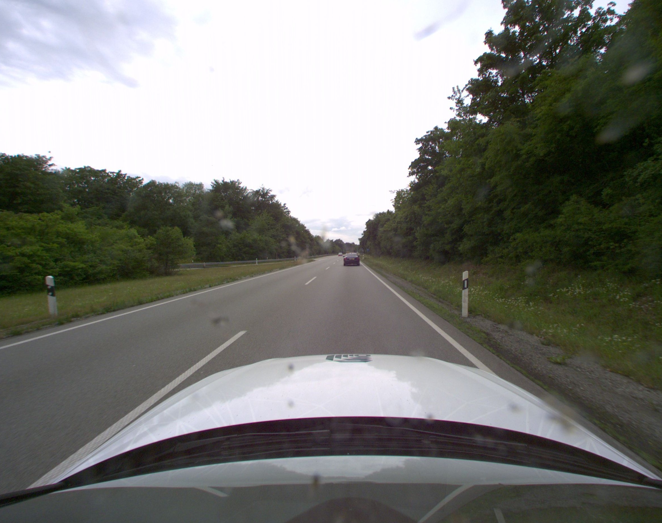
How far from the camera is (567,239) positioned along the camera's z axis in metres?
8.22

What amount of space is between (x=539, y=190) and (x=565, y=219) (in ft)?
9.99

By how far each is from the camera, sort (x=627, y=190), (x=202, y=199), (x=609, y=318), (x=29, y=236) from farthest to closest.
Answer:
1. (x=202, y=199)
2. (x=29, y=236)
3. (x=627, y=190)
4. (x=609, y=318)

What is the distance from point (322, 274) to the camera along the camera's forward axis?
65.7ft

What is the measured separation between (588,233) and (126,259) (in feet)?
93.5

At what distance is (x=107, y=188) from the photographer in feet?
176

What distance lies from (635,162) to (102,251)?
101 ft

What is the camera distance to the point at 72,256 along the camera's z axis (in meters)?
19.7

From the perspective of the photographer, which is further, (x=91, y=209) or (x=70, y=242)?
(x=91, y=209)

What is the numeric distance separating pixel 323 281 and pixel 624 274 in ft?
37.0

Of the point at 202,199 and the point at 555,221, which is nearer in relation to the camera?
the point at 555,221

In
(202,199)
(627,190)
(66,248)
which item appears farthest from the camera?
(202,199)

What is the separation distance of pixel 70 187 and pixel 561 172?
71.2m

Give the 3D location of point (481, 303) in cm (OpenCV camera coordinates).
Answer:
(438, 120, 777)

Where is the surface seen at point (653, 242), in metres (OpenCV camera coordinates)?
(7.01, -0.40, 5.56)

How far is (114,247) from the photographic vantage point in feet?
73.0

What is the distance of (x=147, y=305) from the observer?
8.71 meters

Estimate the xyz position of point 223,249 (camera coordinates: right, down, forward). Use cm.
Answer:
(-1994, -227, 5240)

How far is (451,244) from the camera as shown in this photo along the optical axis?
1845cm

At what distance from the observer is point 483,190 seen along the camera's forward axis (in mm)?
13560

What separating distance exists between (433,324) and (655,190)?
6.30 metres

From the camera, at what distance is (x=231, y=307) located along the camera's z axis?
8127mm

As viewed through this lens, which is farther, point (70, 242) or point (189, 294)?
point (70, 242)
